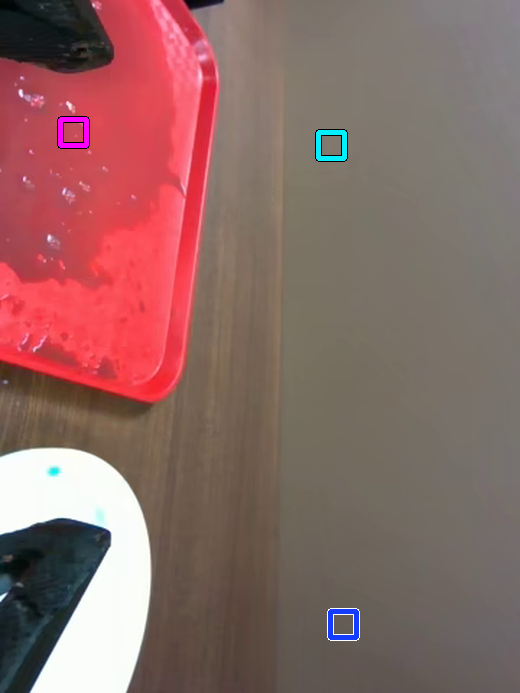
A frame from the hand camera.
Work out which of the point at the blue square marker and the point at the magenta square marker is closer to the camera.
the point at the magenta square marker
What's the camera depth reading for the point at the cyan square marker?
68.1 cm
